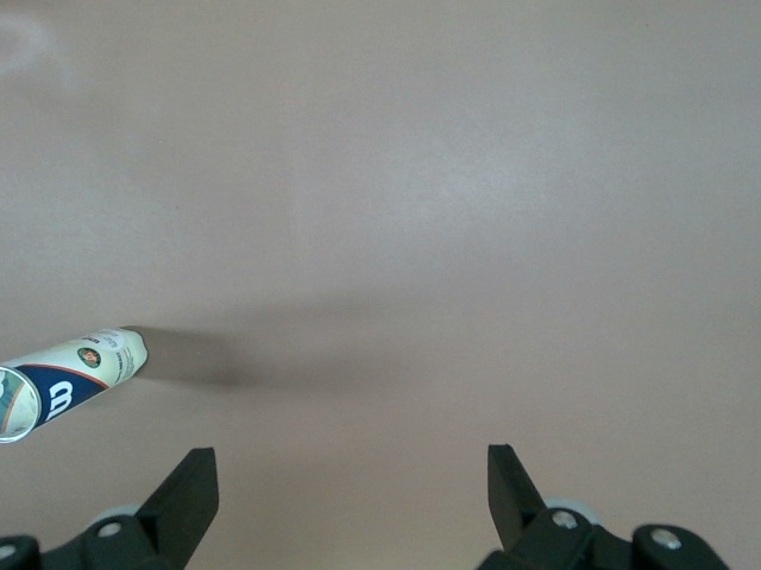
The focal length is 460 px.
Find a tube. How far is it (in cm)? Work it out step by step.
Pixel: (69, 378)
Endpoints: (49, 349), (79, 403)
Size in pixels = √((79 − 49)² + (403 − 349)²) = 62 px
Physical size ≈ 6.7 cm
Depth = focal length × physical size / size in pixels = 460 × 6.7 / 62 = 49.7 cm
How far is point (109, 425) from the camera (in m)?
0.655
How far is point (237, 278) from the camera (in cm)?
62.5
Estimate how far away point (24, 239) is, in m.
0.626
